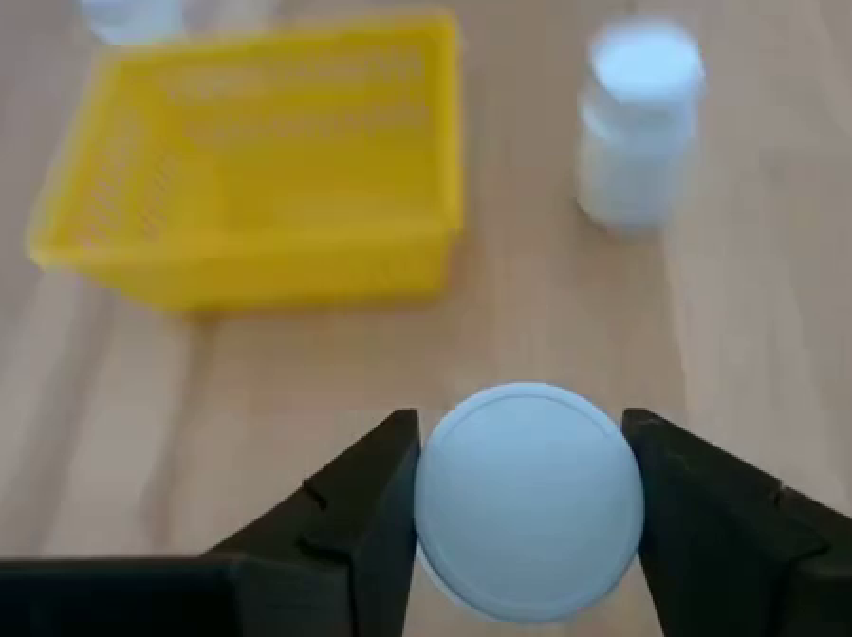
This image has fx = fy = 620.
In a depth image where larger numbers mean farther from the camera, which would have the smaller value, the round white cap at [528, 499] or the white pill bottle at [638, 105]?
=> the round white cap
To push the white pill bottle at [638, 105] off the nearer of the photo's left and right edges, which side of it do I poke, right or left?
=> left
